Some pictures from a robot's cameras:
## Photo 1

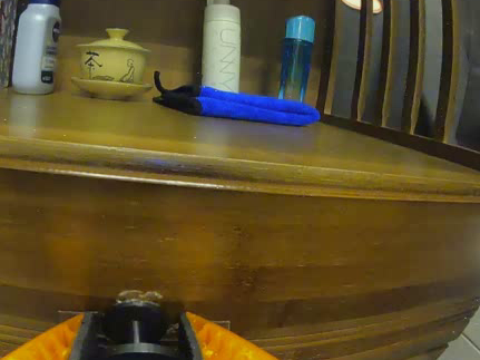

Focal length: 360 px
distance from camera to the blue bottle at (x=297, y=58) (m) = 0.40
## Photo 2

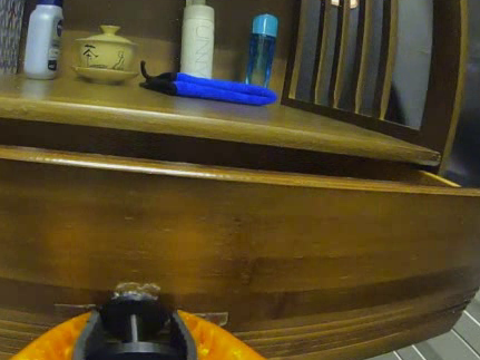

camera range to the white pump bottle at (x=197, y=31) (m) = 0.44
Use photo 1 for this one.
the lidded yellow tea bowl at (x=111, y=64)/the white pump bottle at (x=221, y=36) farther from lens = white pump bottle
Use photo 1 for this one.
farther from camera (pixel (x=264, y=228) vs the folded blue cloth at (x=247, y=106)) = folded blue cloth at (x=247, y=106)
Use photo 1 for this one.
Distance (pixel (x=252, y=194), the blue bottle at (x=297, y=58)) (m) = 0.31
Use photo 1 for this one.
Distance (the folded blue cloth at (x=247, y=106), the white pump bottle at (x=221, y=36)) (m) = 0.12
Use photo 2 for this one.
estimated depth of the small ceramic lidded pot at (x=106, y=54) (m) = 0.38
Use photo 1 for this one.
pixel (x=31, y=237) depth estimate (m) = 0.12
